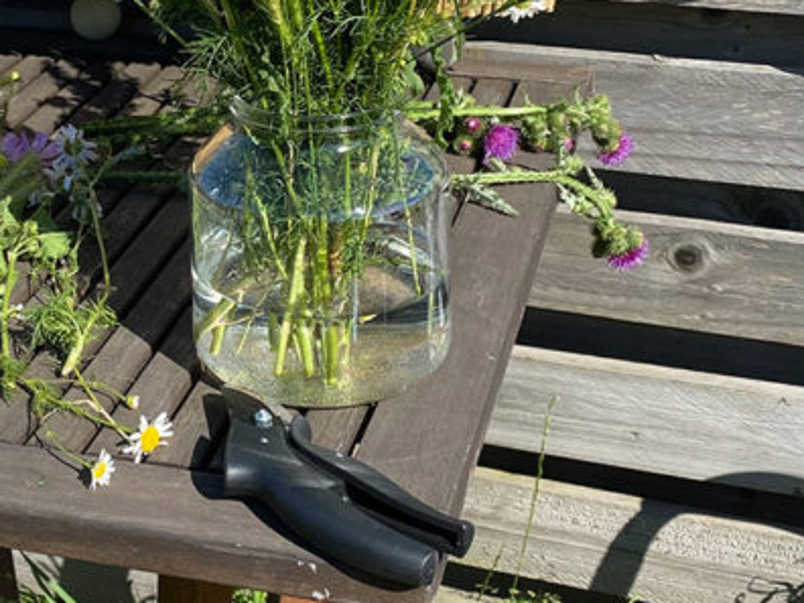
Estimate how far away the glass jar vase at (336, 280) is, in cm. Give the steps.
Edge pixels: (320, 125), (320, 409)
Real size ≈ 26.7 cm
Apparent size = 409 - 125 = 284 px
Focal length ≈ 1470 px
Distance from the camera = focal length · real size / apparent size = 1470 · 26.7 / 284 = 138.2 cm
